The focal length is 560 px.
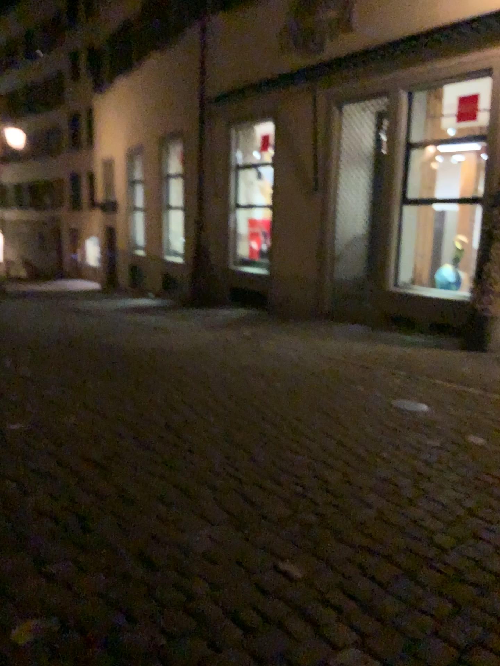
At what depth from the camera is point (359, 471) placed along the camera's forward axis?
3.41 meters

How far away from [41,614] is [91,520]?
2.04ft

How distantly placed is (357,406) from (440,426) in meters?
0.67

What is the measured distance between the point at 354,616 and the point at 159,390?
287 cm

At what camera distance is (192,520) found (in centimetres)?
266

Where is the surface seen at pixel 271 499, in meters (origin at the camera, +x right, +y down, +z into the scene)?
(0.11, 0.91, 2.94)

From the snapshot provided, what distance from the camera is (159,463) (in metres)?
3.32

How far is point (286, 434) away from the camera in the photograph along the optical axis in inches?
157

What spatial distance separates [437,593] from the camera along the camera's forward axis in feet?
7.27

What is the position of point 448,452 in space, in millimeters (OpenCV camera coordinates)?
(1368, 874, 3848)

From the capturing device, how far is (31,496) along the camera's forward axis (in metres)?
2.83

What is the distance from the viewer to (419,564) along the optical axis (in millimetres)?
2412

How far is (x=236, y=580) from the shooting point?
2.22 metres

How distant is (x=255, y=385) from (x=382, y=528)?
2308mm

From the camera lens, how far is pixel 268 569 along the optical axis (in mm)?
2303

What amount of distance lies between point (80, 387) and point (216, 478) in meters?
1.84

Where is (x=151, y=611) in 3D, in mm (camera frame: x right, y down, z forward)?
(-350, 1021, 1998)
